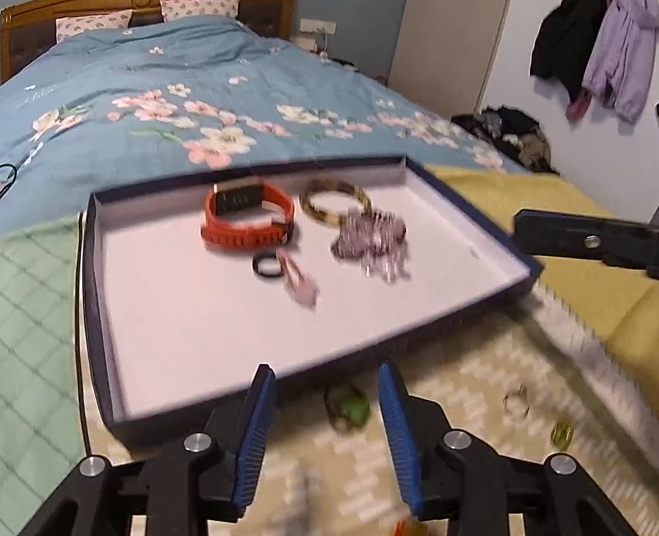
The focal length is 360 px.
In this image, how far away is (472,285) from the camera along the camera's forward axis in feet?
0.86

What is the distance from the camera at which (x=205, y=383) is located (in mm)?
166

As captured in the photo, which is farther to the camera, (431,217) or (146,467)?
(431,217)

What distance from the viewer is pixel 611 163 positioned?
1.22 metres

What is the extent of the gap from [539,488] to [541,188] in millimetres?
520

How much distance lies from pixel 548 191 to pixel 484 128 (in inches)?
52.17

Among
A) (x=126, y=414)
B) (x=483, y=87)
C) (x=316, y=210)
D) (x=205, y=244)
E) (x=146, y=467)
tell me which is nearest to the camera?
(x=146, y=467)

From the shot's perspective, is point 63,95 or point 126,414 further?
point 63,95

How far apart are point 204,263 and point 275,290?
0.173ft

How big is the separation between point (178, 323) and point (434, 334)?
0.15 metres

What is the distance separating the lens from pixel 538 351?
221mm

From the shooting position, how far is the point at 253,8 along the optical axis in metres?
1.69

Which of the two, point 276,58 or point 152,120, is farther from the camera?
point 276,58

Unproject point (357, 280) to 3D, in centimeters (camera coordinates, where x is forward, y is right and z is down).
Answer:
(24.5, 1.9, 0.8)

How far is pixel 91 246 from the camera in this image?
0.19m

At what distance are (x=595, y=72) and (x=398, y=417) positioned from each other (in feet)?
5.64

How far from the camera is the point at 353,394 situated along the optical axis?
0.574 feet

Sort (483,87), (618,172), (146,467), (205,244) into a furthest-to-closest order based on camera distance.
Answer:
1. (483,87)
2. (618,172)
3. (205,244)
4. (146,467)

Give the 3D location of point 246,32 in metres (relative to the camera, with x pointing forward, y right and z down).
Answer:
(1.594, -0.433, -1.255)

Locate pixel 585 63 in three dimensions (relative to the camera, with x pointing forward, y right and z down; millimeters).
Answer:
(1094, 1120, -907)

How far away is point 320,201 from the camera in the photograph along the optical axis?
31.5 cm

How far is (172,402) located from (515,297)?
241 millimetres

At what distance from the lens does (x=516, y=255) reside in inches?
10.69
